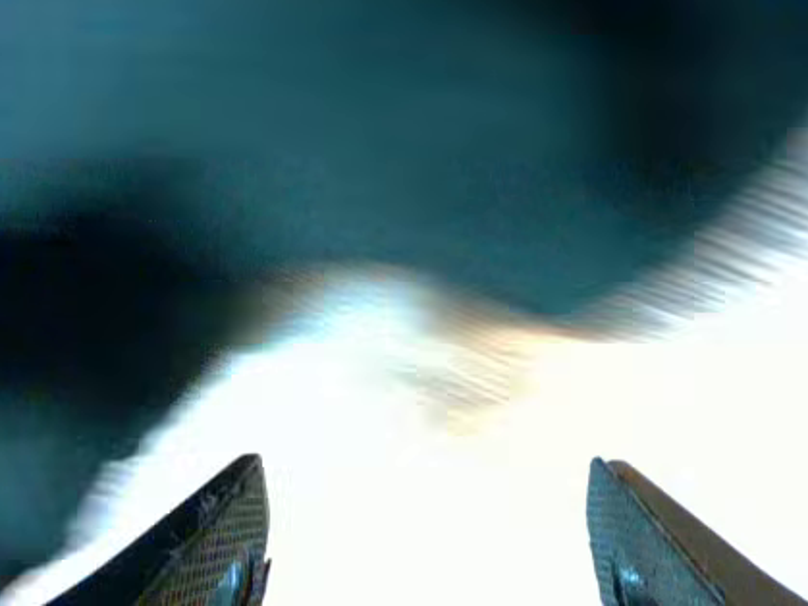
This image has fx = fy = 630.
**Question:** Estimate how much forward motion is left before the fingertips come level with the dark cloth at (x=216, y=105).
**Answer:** Approx. 3.5 cm.

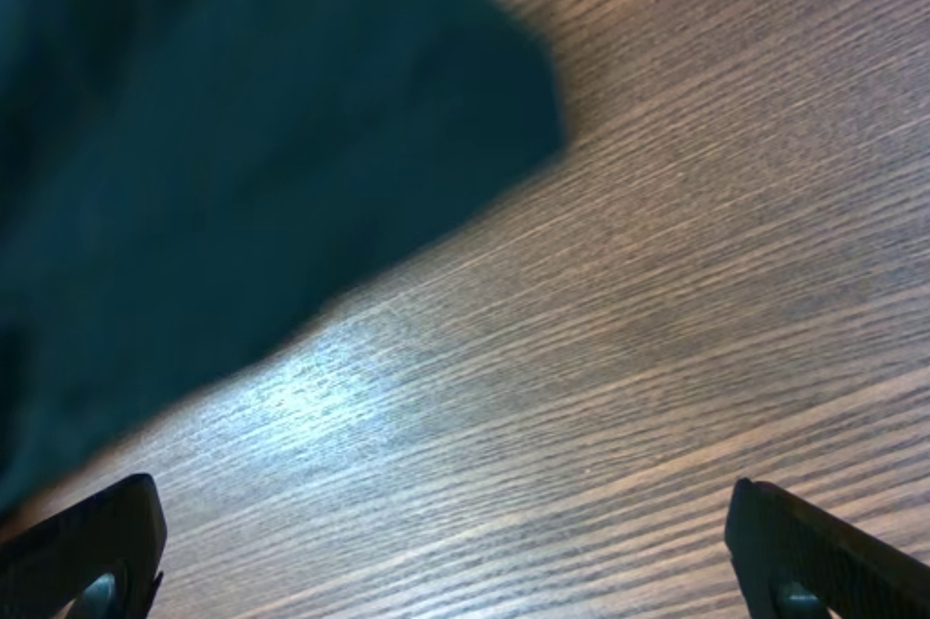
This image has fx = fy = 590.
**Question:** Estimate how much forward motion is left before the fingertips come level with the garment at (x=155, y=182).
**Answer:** Approx. 14.5 cm.

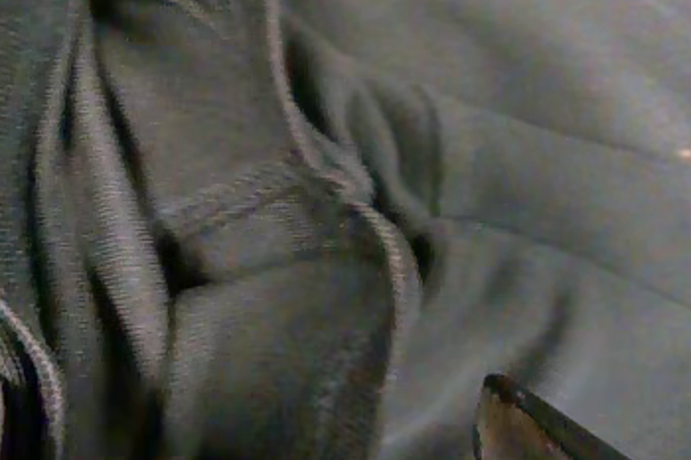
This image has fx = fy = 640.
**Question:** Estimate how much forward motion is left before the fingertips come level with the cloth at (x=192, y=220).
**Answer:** Approx. 4.3 cm.

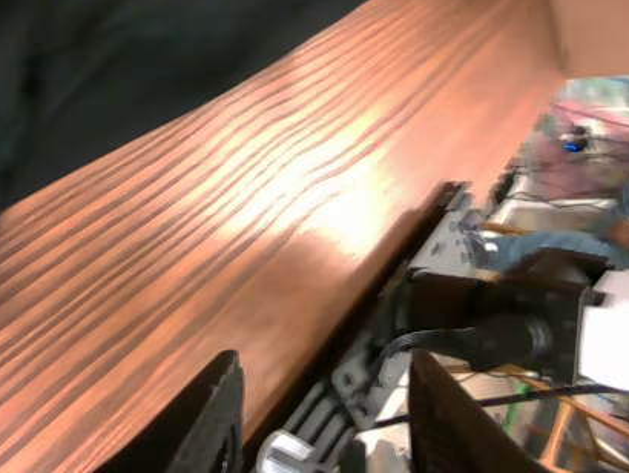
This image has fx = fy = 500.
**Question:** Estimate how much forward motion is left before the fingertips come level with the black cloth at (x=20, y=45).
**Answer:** Approx. 16.4 cm.

